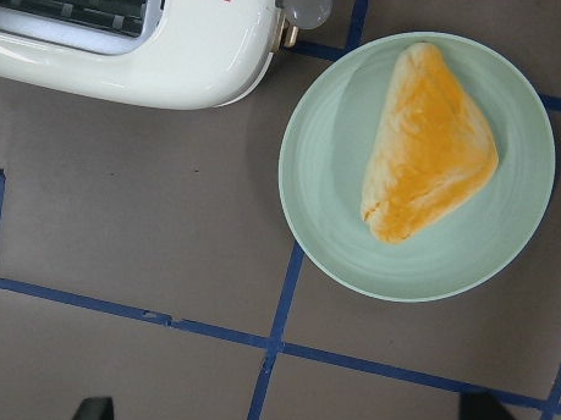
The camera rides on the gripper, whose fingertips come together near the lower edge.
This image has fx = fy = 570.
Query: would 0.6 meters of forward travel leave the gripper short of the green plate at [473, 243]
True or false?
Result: false
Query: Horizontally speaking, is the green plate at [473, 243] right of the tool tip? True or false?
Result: true
